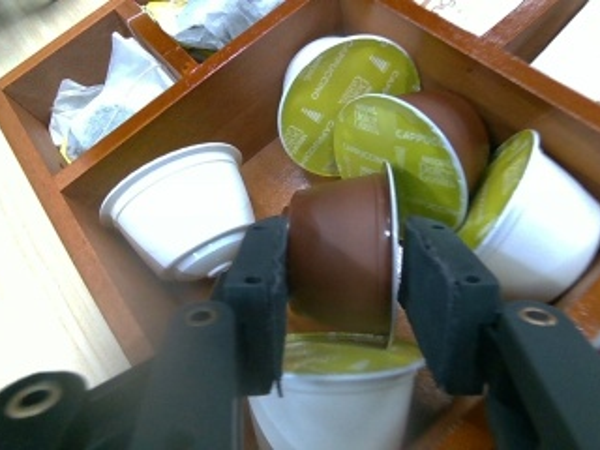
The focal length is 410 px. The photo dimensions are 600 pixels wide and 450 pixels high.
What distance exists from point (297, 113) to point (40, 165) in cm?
8.6

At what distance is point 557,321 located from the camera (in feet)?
0.21

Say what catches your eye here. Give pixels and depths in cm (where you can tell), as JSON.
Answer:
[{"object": "wooden box", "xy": [40, 149], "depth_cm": 14.4}, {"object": "white capsule", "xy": [180, 205], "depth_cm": 12.7}, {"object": "green lid", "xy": [342, 359]}, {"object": "brown coffee capsule", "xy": [340, 254], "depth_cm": 9.0}]

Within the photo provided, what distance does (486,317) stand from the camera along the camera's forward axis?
6.9cm

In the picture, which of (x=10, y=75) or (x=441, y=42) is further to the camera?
(x=10, y=75)

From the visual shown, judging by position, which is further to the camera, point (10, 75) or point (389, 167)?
point (10, 75)

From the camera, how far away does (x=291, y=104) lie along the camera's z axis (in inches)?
5.35

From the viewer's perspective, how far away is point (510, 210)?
9.7 centimetres

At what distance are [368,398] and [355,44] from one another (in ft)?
0.34

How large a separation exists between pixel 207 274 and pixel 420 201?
0.243 ft

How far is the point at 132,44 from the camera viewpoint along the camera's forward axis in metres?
0.15

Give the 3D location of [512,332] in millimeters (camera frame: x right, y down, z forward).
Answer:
(33, 17, 62)

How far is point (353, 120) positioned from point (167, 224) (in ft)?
0.22

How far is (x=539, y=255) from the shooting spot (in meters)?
0.10

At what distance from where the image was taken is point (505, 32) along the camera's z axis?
11.8 cm

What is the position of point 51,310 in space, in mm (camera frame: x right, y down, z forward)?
(-104, 36, 173)

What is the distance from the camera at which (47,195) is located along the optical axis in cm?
12.9

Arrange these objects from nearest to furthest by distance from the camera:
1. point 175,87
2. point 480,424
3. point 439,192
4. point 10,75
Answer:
point 480,424, point 439,192, point 175,87, point 10,75
